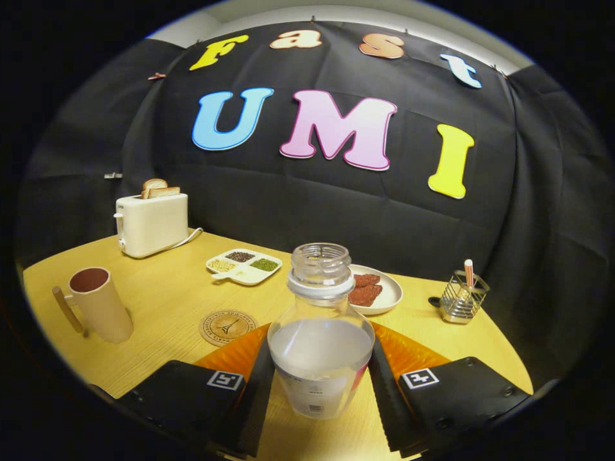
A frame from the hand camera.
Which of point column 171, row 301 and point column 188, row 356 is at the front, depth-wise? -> point column 188, row 356
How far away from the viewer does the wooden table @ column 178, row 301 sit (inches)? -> approximately 11.6 inches
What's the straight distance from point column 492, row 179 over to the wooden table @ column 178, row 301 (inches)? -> approximately 38.8 inches
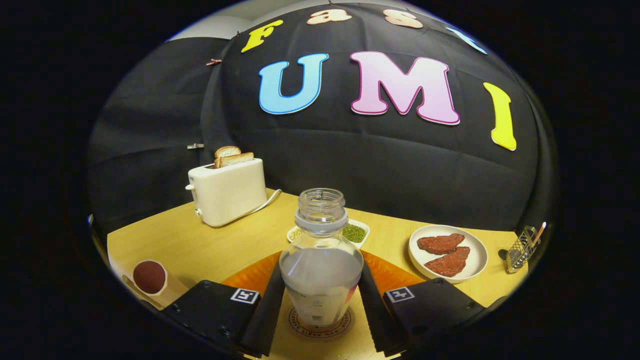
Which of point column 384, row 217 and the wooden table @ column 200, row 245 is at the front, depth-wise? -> the wooden table @ column 200, row 245
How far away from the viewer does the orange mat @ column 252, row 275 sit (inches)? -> approximately 3.7 inches
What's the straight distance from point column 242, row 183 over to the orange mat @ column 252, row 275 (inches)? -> approximately 13.6 inches
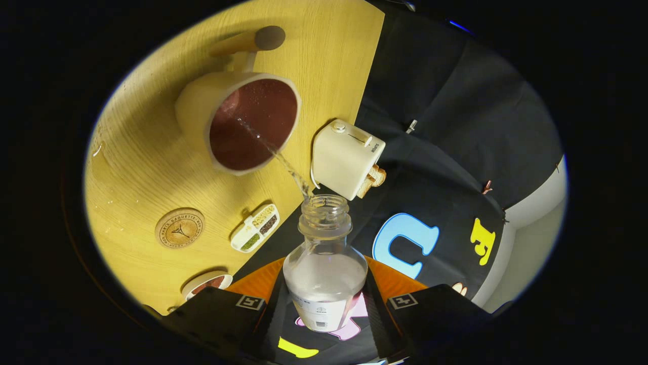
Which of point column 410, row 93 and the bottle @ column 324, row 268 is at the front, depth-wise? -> the bottle @ column 324, row 268
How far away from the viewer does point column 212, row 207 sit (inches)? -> approximately 9.1 inches
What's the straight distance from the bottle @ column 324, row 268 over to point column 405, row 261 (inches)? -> approximately 24.7 inches
